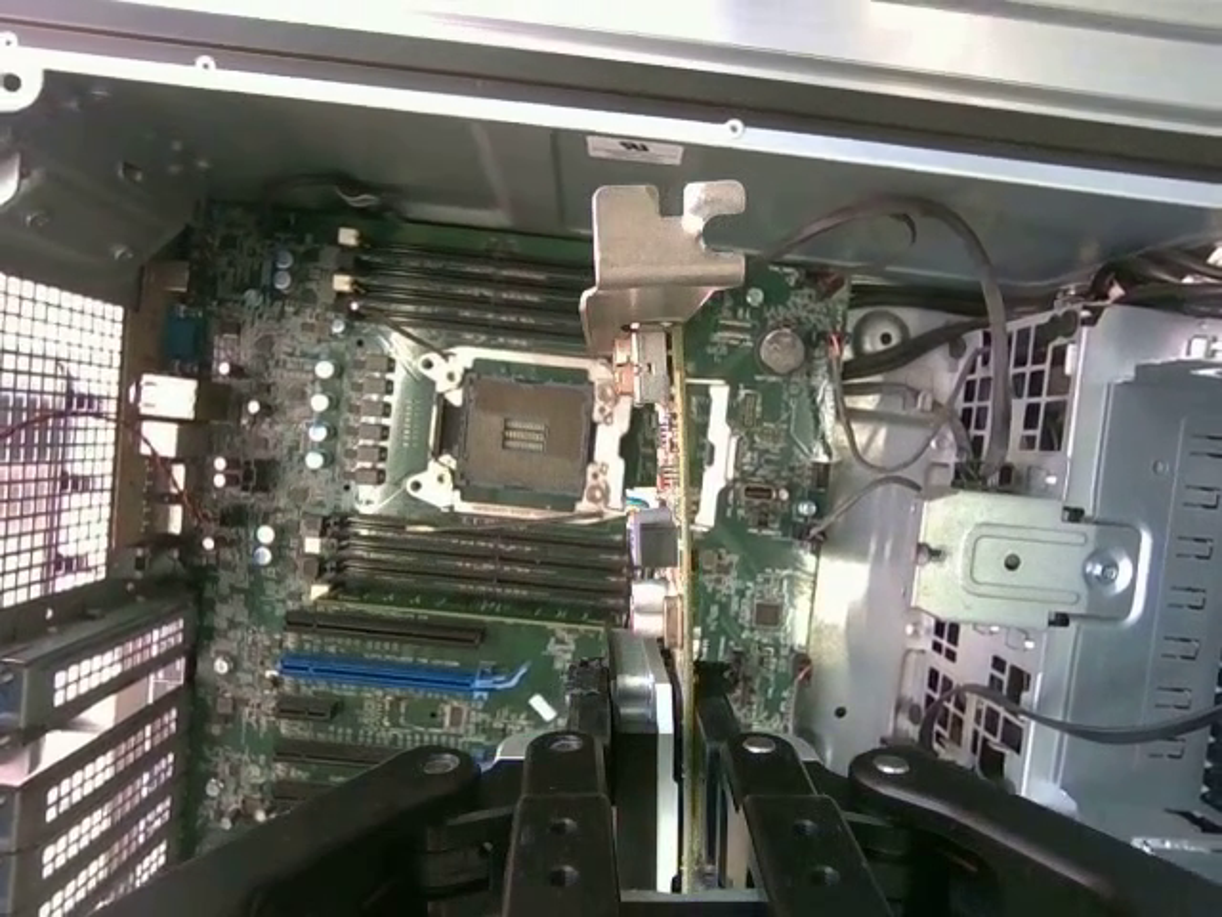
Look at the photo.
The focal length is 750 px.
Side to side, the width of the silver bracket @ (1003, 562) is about 4.7 centimeters.
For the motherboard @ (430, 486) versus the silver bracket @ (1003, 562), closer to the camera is the silver bracket.
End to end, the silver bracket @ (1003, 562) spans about 8.5 centimeters.
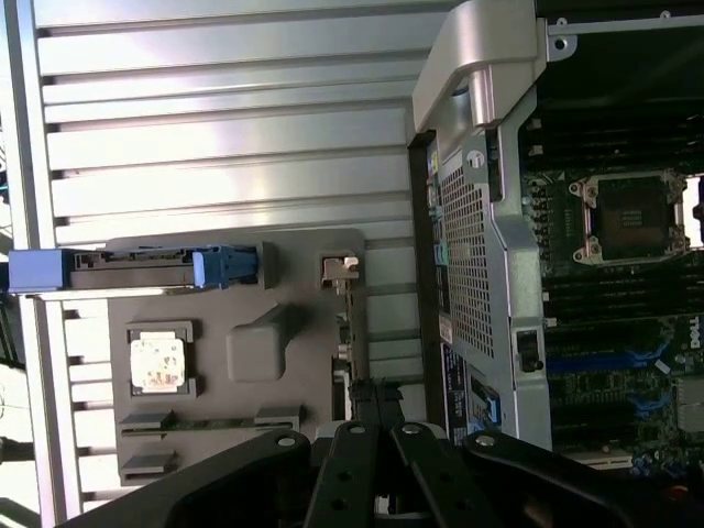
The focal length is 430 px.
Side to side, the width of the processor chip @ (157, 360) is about 4.4 centimeters.
